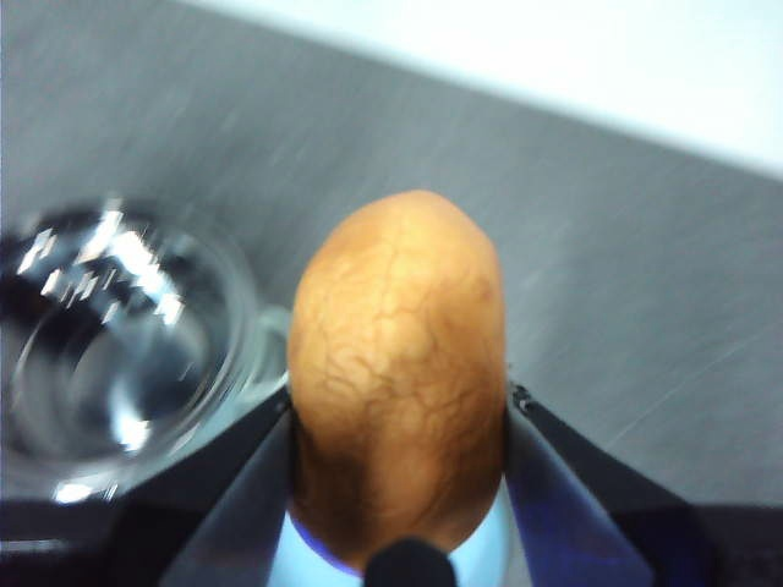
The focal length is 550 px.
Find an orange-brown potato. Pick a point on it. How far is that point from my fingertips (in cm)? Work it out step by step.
Where the fingertips would meet: pixel (400, 398), depth: about 13.4 cm
Orange-brown potato: pixel (398, 339), depth: about 10.4 cm
Forward = object depth - fingertip depth = 10.4 - 13.4 = -3.0 cm
Right of the fingertips: about 0.0 cm
Down from the fingertips: about -1.7 cm
Distance = sqrt(forward^2 + right^2 + down^2) = sqrt((-3.0)^2 + 0.0^2 + (-1.7)^2) = 3.4 cm
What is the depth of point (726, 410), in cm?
55.0
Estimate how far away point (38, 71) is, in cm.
70.3
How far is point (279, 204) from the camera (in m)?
0.630
